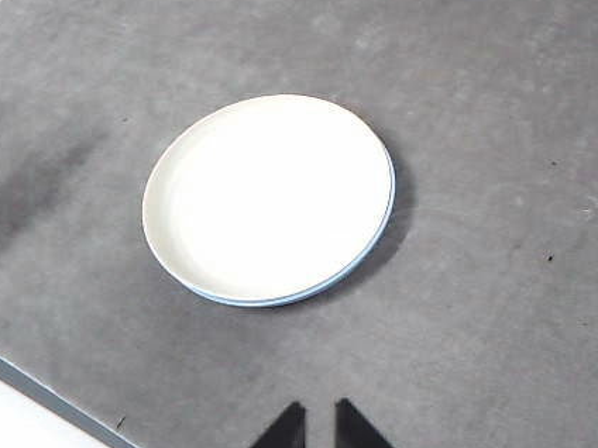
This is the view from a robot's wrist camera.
depth from camera for the blue plate at 279,300
[A] 100.2 cm [B] 46.3 cm
B
Planning a pinch grasp on the white plate at 265,193: how wide is it?
[A] 19.9 cm [B] 2.7 cm [C] 5.3 cm [D] 10.3 cm
A
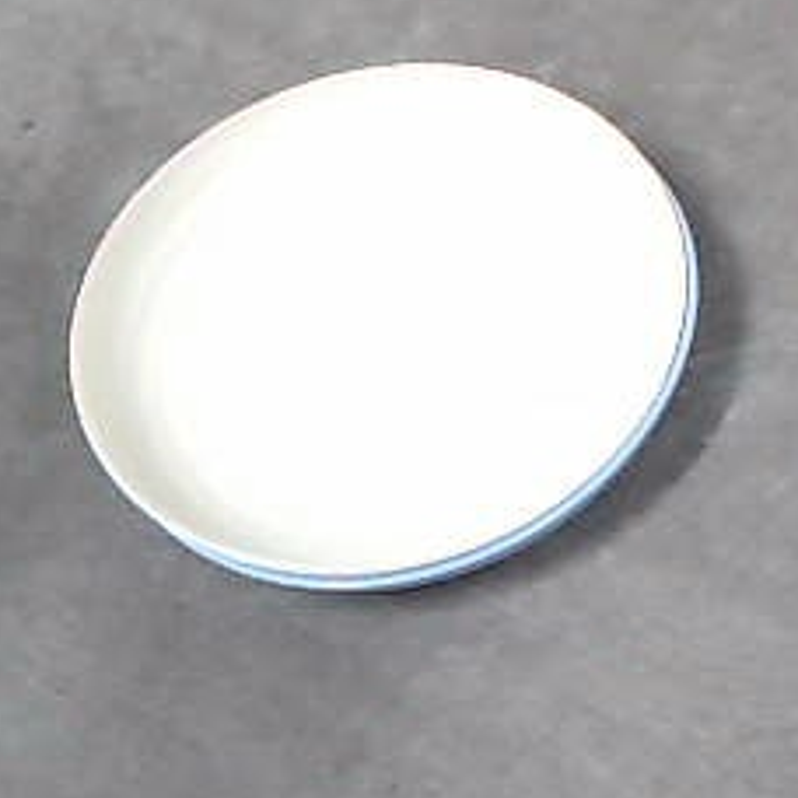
depth from camera for the stacked plates at 379,316
[A] 240.3 cm [B] 113.3 cm [C] 53.4 cm
C
Planning a pinch grasp on the stacked plates at 379,316: how wide is it?
[A] 19.9 cm [B] 10.0 cm
A
